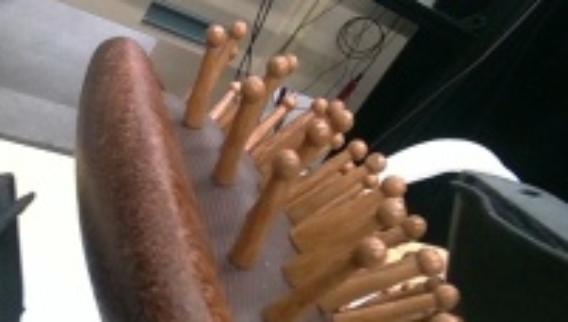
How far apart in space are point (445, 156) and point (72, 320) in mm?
166

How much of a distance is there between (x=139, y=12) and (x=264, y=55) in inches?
13.67

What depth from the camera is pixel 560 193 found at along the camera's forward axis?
141.3cm

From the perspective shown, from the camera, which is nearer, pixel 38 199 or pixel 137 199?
pixel 137 199

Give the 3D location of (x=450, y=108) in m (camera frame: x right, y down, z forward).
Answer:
(0.345, -0.110, 1.396)

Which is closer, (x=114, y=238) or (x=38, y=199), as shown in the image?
(x=114, y=238)

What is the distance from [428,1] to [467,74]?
0.284 meters

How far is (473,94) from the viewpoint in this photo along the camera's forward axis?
1.392 meters

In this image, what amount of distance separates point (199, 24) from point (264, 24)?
6.35 inches

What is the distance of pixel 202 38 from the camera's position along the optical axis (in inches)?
58.71

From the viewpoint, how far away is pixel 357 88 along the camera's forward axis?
1.717 meters

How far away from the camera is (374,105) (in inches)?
56.79

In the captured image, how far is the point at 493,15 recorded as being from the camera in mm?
1347

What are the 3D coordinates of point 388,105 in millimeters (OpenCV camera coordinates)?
(224, -122, 1441)

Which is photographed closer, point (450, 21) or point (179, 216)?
point (179, 216)

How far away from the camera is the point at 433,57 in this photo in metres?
1.393

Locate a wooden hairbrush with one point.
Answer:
(196, 303)

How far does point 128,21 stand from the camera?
4.535ft
